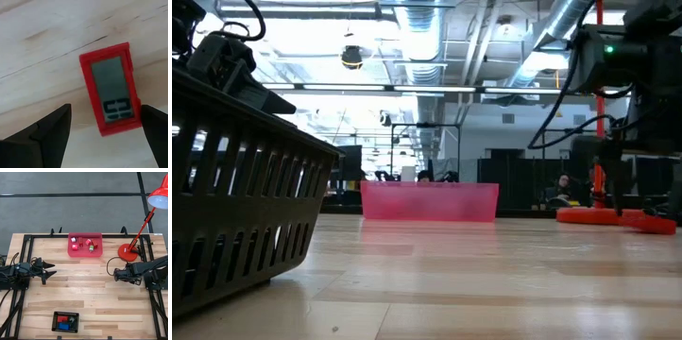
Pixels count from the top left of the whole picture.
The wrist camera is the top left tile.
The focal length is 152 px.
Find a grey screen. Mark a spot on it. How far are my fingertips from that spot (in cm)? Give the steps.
Where the fingertips would meet: pixel (107, 110), depth ≈ 10.9 cm
Grey screen: pixel (112, 94), depth ≈ 10.8 cm
Forward = object depth − fingertip depth = 10.8 − 10.9 = -0.1 cm
Right of the fingertips ≈ 0.3 cm
Down from the fingertips ≈ -1.2 cm
Total distance = √(forward² + right² + down²) = √((-0.1)² + 0.3² + (-1.2)²) = 1.2 cm
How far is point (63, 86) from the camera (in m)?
0.128
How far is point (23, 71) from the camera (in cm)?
12.9
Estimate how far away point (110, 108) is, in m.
0.110
